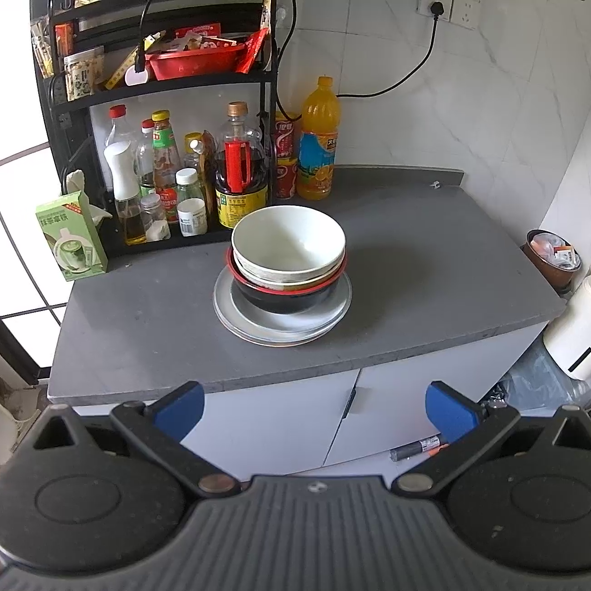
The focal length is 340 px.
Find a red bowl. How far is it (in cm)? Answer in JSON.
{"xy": [212, 60], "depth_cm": 40.8}
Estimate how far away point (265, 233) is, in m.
0.482
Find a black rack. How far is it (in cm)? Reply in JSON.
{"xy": [68, 122], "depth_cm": 41.4}
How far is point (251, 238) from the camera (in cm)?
46.7
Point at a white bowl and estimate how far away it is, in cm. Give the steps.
Position in the image: (280, 242)
Edges: (232, 244), (344, 244)
Apparent span = 344 - 232 = 112 px
Actual span ~ 15.0 cm
Distance from the camera = focal length * actual span / apparent span = 340 * 15.0 / 112 = 45.5 cm
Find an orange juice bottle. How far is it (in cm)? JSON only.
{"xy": [320, 112], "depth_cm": 58.8}
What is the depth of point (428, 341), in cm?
50.1
